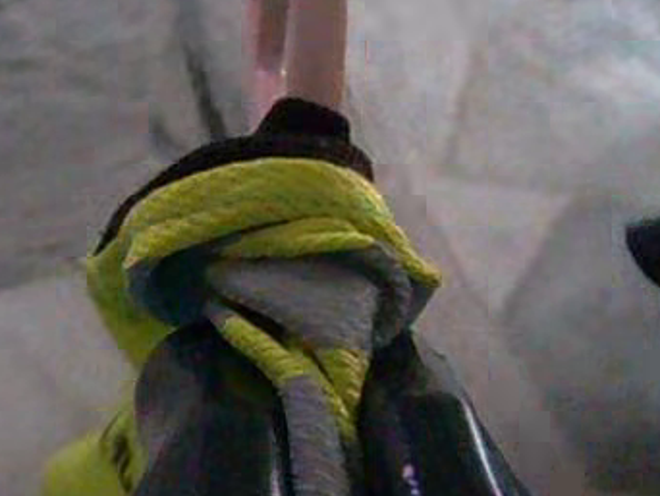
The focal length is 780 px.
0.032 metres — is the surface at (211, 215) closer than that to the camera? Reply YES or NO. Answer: NO
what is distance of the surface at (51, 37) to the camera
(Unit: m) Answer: 0.780 metres
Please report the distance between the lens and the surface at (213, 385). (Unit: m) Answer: 0.067 metres
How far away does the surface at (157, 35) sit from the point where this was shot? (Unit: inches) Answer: 32.0 inches
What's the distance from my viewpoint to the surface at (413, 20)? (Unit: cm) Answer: 91.4 centimetres
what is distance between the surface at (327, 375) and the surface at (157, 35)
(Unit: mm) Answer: 798 millimetres
